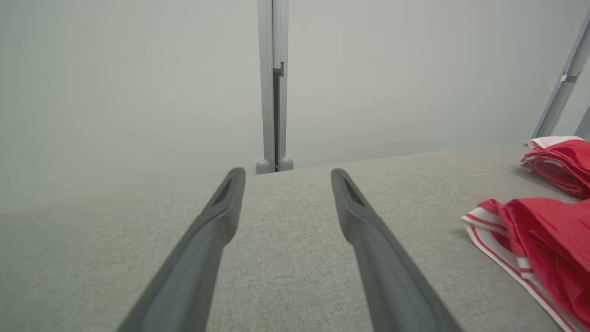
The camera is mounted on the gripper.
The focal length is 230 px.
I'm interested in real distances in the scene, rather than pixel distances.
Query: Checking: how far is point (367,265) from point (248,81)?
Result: 54.9 cm
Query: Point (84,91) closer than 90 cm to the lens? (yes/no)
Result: yes
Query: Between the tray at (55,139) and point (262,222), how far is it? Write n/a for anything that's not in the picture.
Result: n/a
